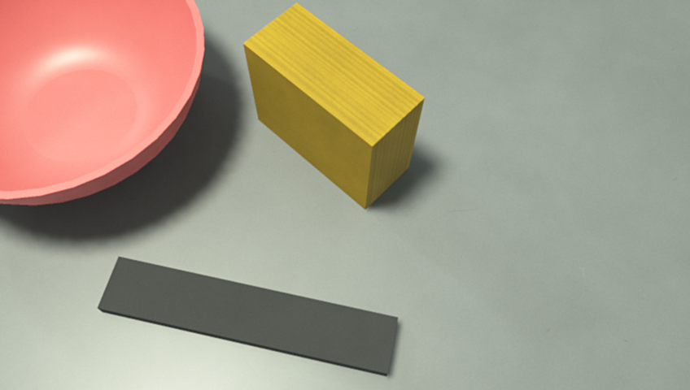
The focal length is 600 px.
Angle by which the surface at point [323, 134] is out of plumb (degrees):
0
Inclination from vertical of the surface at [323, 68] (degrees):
90
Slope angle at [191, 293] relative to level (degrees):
0
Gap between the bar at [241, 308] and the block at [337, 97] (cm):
4.6
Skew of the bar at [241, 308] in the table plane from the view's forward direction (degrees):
80
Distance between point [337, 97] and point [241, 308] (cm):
9.1
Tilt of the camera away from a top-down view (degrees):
27
